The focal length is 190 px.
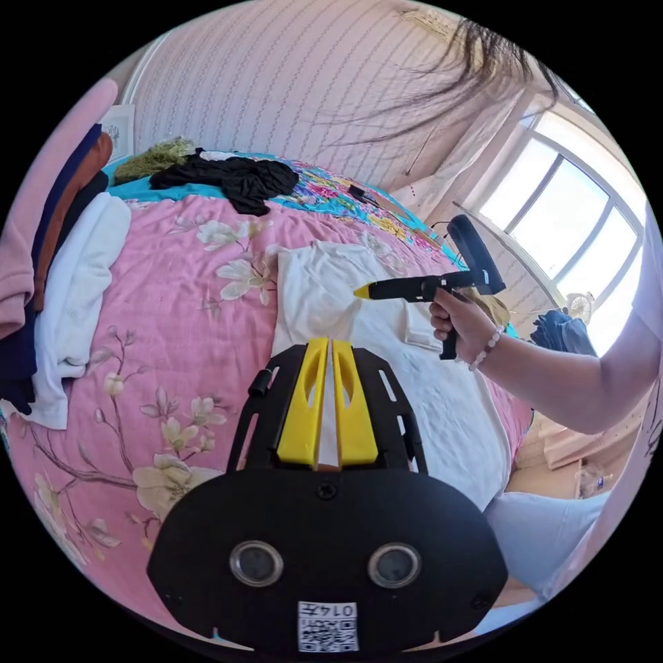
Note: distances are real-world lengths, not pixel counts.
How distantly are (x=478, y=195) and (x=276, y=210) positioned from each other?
7.593 feet

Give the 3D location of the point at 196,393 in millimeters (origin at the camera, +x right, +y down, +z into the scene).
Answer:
(-155, 61, 184)

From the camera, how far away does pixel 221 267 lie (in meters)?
0.301

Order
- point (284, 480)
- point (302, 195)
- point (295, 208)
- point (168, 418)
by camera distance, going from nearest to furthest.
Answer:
point (284, 480) < point (168, 418) < point (295, 208) < point (302, 195)

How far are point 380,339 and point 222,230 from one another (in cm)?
40.7

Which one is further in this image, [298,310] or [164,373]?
[298,310]

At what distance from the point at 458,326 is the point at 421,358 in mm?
163

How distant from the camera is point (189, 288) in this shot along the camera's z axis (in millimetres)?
251

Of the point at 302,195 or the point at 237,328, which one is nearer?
the point at 237,328

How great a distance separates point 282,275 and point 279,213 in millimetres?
253

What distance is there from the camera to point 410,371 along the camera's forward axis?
0.335 m

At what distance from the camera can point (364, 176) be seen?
1.510 meters

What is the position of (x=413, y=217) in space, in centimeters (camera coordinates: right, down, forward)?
(65.9, -100.3, 134.3)

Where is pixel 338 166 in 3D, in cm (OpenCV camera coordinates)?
(4.4, -158.7, 137.0)

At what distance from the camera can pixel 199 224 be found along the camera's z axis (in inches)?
12.80

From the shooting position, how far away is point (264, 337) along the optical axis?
269 millimetres

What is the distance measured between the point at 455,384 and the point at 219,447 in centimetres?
42.9

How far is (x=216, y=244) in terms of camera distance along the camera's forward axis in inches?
12.67

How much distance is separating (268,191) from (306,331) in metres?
0.618

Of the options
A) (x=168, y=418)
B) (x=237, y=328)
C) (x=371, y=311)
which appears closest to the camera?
(x=168, y=418)

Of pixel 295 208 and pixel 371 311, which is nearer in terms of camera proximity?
pixel 371 311

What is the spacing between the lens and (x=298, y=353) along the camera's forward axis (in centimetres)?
10.6

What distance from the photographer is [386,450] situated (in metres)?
0.062
